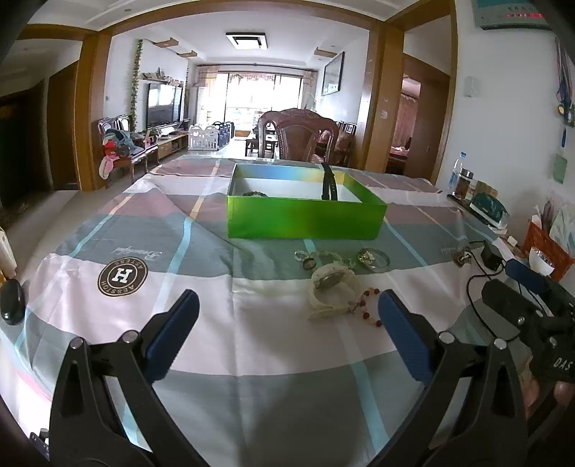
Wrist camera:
Comparing the green box at (x=306, y=218) and the cream watch at (x=332, y=287), the smaller distance from the camera belongs to the cream watch.
The 3D distance between the cream watch at (x=332, y=287) and the green box at (x=306, y=218) comes to 0.127m.
The camera sees the surface at (x=450, y=271) at a depth of 0.332m.
From the surface at (x=450, y=271) to the surface at (x=229, y=376) it is 0.405m.
